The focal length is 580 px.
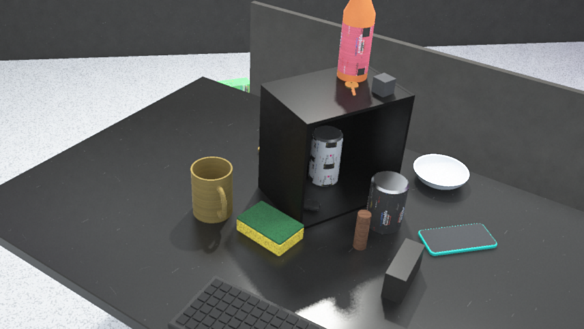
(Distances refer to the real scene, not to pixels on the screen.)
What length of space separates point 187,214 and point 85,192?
0.764ft

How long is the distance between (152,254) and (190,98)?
2.027ft

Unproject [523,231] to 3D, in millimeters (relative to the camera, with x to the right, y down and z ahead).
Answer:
(481, 139, 1204)

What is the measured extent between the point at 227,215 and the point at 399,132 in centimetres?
39.3

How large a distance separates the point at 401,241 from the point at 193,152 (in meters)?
0.54

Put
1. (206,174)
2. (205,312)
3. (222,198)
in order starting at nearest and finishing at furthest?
1. (205,312)
2. (222,198)
3. (206,174)

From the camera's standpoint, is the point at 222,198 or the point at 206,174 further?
the point at 206,174

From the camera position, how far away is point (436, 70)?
158.3 centimetres

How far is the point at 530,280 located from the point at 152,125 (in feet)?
3.10

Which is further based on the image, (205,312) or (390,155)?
(390,155)

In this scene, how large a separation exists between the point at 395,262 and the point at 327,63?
2.903 ft

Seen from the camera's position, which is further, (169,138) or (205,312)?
(169,138)

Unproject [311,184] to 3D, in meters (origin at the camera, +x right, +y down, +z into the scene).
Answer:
(0.044, 0.044, 1.288)

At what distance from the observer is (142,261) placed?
107.3 cm

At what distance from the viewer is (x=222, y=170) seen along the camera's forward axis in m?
1.19

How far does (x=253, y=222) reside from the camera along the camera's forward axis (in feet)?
3.70

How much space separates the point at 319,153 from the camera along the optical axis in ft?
4.05

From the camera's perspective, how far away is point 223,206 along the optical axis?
1.11 m

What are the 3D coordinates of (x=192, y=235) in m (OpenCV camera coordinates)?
(-0.195, 0.140, 1.138)

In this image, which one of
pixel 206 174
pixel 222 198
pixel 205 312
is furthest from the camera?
pixel 206 174

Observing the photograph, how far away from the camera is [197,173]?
3.865 ft

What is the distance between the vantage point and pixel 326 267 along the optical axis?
1.09 meters

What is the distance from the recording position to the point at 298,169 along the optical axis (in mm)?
1097
